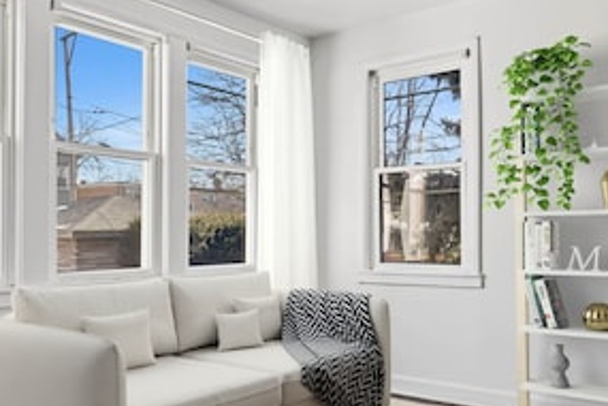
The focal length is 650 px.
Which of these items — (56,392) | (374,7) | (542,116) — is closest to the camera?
(56,392)

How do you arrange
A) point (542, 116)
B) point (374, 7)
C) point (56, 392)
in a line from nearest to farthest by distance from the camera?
point (56, 392)
point (542, 116)
point (374, 7)

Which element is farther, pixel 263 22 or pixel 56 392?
pixel 263 22

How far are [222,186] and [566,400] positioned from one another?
96.3 inches

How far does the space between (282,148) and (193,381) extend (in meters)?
2.17

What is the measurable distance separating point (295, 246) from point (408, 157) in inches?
38.8

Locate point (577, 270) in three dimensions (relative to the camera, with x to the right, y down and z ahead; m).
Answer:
(1.45, 0.37, 3.56)

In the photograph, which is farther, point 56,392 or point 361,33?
point 361,33

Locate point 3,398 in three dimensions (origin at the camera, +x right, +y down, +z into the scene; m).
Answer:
(-1.15, 0.74, 2.38)

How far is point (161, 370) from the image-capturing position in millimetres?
2834

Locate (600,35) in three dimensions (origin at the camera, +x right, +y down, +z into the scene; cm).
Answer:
(162, -92, 373)

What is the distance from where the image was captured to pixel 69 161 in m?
3.40

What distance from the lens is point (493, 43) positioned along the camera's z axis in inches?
161

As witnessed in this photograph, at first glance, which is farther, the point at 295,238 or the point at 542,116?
the point at 295,238

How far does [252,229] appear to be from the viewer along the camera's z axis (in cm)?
450

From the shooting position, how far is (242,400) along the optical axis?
2.62 m

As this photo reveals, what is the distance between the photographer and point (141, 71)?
385 cm

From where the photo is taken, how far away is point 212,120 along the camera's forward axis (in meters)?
4.28

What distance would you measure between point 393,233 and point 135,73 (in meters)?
2.02

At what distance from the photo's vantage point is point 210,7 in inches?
161

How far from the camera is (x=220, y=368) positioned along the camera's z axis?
288cm

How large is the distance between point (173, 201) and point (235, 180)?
658 mm

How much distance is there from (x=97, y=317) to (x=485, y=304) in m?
2.33
